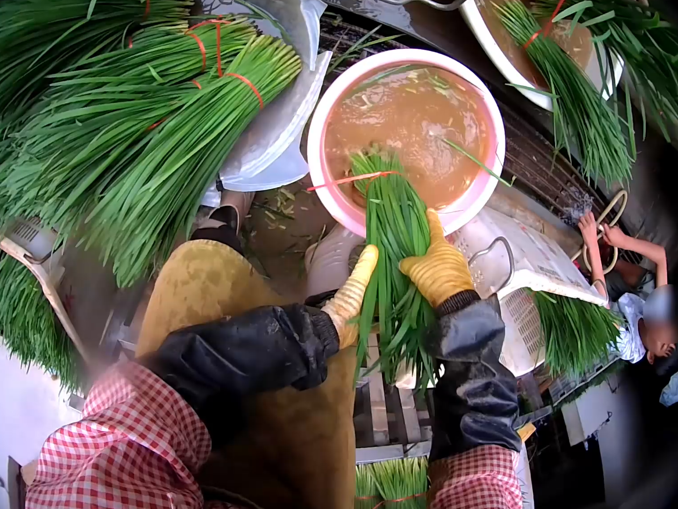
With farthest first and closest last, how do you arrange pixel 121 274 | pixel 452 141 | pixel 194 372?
pixel 452 141 → pixel 121 274 → pixel 194 372

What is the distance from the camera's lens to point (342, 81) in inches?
14.89

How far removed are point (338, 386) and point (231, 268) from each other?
25.8 cm

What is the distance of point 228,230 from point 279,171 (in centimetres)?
15.5

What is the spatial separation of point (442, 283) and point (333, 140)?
0.32m

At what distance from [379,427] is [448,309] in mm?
577

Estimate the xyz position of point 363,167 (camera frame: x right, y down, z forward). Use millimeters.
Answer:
(45, -157, 477)

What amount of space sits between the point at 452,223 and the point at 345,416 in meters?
0.42

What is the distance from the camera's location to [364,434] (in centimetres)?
67.9

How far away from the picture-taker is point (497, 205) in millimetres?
755

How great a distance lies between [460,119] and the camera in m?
0.46

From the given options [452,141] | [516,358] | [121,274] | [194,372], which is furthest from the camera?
[516,358]

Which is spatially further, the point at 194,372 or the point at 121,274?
the point at 121,274

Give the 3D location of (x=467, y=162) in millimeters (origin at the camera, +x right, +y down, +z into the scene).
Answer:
(271, -192, 508)

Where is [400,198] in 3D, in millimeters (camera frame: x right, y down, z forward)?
(95, -85, 407)

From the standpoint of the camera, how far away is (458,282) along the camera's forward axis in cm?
30.5

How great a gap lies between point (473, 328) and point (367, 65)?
1.360 feet

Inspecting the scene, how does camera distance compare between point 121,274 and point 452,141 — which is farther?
point 452,141

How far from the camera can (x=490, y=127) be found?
0.44m

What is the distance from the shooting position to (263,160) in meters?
0.40

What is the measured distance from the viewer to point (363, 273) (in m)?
0.34

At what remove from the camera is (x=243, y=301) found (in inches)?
15.16

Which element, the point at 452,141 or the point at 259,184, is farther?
the point at 452,141
